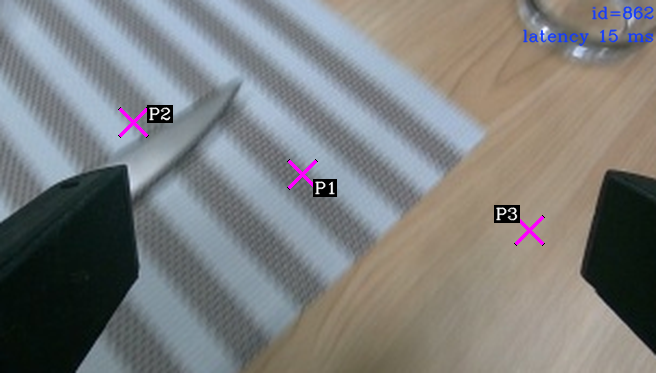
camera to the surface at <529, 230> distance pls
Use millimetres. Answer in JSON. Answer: {"value_mm": 161}
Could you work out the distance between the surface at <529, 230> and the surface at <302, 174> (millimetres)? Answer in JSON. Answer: {"value_mm": 80}
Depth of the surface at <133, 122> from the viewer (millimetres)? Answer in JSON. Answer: {"value_mm": 167}
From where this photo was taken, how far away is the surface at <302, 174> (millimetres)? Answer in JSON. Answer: {"value_mm": 163}
